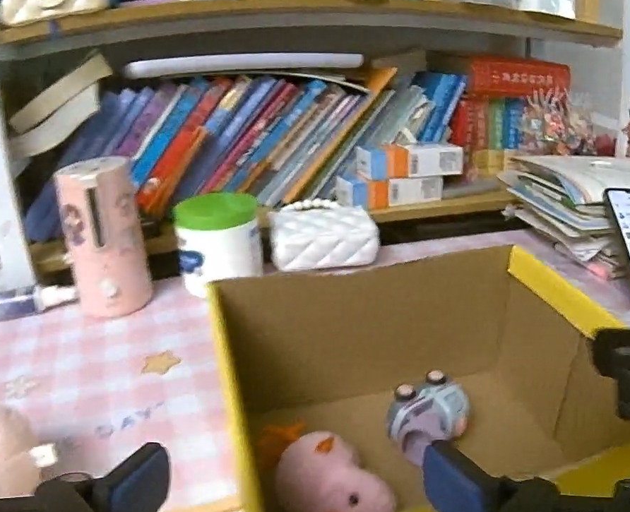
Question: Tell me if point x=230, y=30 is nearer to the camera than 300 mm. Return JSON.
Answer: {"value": false}

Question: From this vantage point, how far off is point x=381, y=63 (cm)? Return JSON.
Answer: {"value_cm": 77}

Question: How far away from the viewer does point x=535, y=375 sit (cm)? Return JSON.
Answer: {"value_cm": 38}

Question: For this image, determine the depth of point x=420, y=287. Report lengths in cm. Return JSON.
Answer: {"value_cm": 39}

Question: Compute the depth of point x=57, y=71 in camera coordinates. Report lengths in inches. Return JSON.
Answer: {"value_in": 25}

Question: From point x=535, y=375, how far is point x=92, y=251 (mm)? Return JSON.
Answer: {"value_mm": 441}

